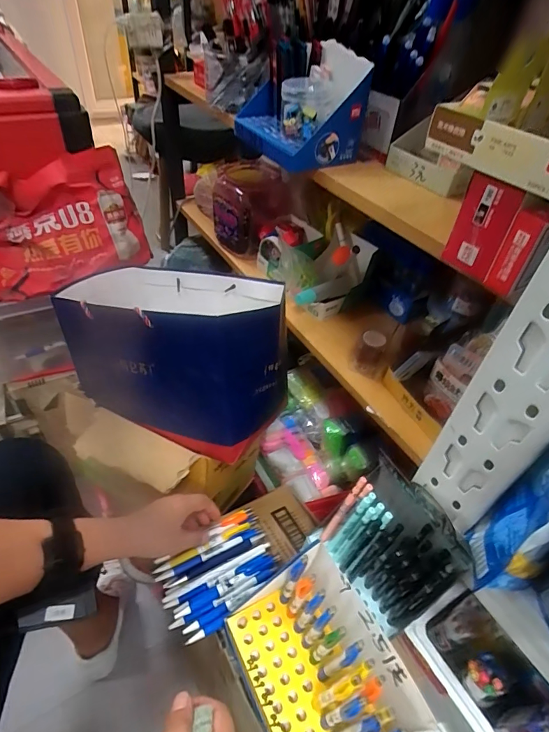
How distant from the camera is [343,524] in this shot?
0.498 m

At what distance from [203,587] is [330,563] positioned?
0.175 metres

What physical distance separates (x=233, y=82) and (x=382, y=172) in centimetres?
30.0

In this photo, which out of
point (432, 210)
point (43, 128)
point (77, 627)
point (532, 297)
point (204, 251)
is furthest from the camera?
point (204, 251)

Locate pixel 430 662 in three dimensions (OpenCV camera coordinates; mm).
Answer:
(215, 407, 567)

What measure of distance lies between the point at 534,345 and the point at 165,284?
1.750ft

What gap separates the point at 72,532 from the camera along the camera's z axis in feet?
1.336

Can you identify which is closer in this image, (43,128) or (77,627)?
(43,128)

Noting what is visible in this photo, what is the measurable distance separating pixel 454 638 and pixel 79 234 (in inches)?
32.46

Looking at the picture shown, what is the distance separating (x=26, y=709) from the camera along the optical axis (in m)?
0.679

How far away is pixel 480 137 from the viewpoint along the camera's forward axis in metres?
0.316

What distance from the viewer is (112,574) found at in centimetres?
78.7

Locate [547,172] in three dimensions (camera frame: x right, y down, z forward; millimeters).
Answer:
(190, -134, 287)

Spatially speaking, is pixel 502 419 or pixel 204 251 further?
pixel 204 251

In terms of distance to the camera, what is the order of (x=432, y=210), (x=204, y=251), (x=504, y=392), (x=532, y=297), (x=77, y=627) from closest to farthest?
(x=532, y=297)
(x=504, y=392)
(x=432, y=210)
(x=77, y=627)
(x=204, y=251)

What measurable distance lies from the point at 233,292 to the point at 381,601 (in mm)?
455

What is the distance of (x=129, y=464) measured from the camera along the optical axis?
0.573m

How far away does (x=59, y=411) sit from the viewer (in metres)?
0.841

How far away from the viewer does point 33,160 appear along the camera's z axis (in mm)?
630

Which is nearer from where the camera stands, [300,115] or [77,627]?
[300,115]

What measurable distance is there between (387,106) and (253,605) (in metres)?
0.617

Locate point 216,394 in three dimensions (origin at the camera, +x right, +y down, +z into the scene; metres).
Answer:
(-0.074, 0.037, 0.530)

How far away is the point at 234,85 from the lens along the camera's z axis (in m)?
0.647
